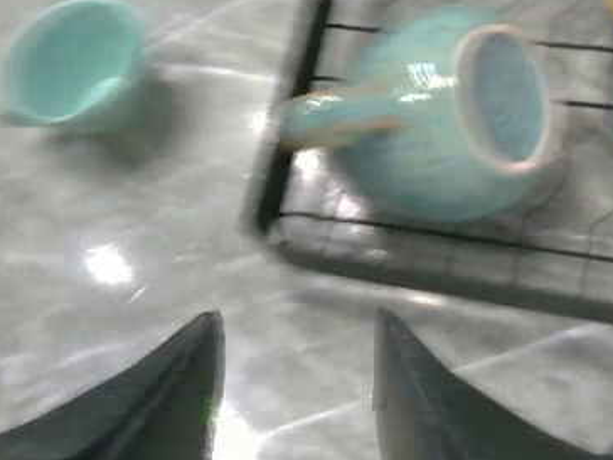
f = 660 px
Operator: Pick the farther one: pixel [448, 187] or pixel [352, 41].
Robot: Farther: pixel [352, 41]
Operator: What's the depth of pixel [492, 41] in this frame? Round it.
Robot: I'd estimate 12 inches.
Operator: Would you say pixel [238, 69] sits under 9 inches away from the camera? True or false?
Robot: false
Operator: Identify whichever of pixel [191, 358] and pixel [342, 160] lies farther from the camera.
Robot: The farther one is pixel [342, 160].
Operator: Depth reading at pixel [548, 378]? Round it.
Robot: I'd say 14 inches.
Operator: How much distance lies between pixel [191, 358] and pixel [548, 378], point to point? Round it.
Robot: Somewhere around 12 inches.
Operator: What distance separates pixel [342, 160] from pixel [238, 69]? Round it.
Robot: Roughly 7 inches in a straight line.
